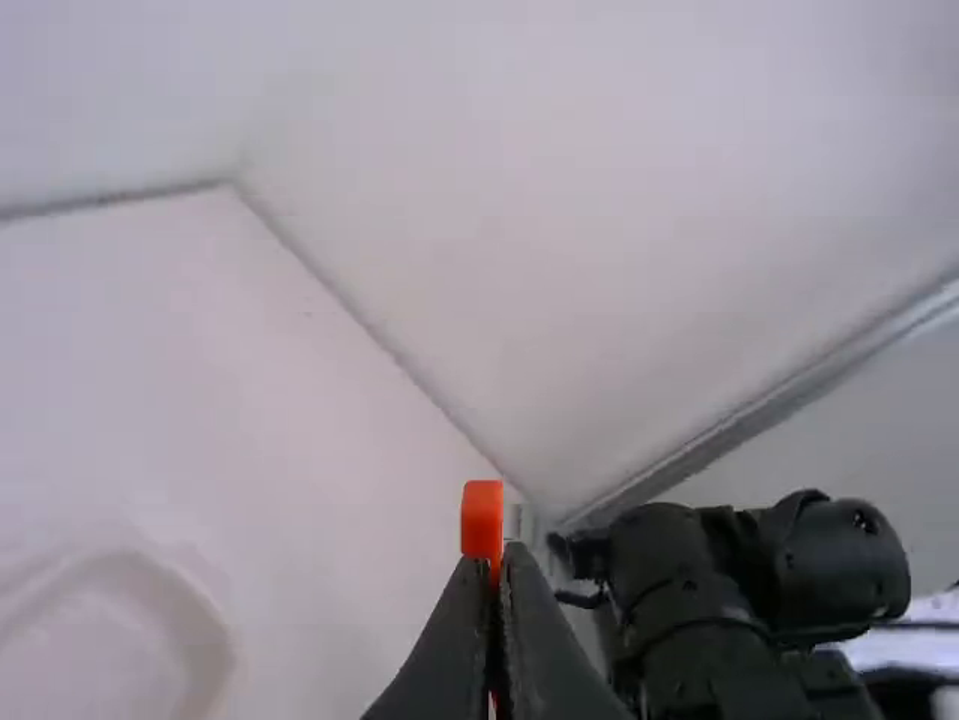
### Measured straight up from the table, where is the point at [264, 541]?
About 0 centimetres

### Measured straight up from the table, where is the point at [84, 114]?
About 11 centimetres

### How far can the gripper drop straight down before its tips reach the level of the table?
About 38 centimetres

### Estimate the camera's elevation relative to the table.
About 43 centimetres

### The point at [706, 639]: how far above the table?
About 36 centimetres

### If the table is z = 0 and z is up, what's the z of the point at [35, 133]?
About 9 centimetres

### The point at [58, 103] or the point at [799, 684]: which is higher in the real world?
The point at [799, 684]

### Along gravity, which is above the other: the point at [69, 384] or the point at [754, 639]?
The point at [754, 639]

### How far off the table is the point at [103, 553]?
About 4 centimetres

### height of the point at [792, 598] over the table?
About 39 centimetres

